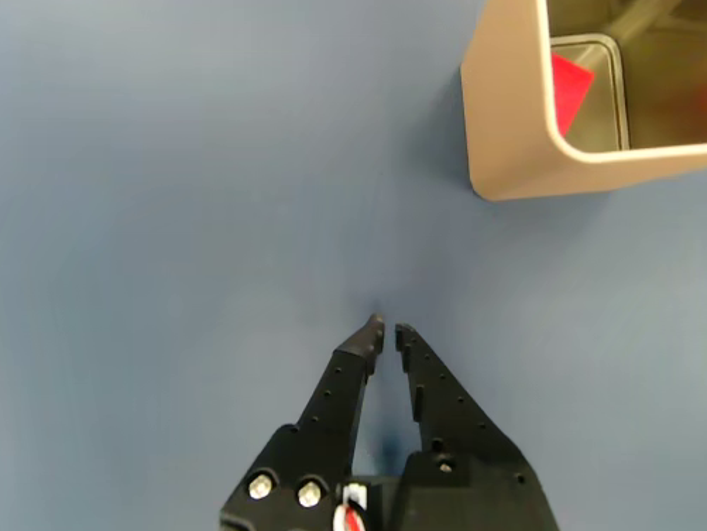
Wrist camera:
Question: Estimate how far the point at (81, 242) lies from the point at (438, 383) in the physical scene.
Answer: 17.4 cm

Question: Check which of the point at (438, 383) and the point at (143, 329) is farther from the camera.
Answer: the point at (143, 329)

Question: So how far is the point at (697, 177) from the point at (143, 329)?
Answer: 26.7 cm

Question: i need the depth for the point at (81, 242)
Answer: 17.1 cm

